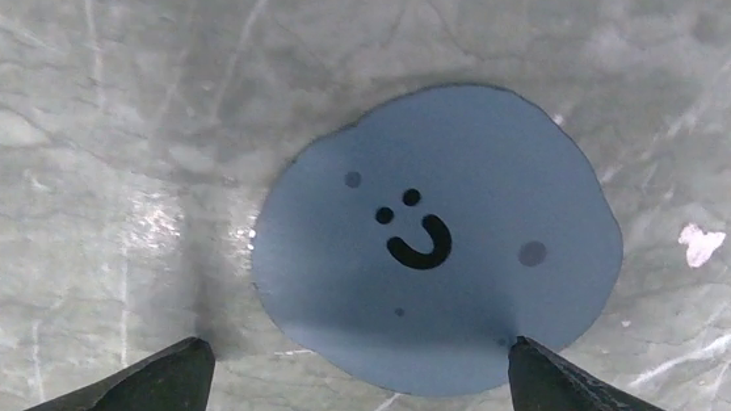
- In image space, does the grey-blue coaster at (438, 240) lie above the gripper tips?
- Yes.
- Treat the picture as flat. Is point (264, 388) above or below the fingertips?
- Below.
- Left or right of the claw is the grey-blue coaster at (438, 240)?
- Right.
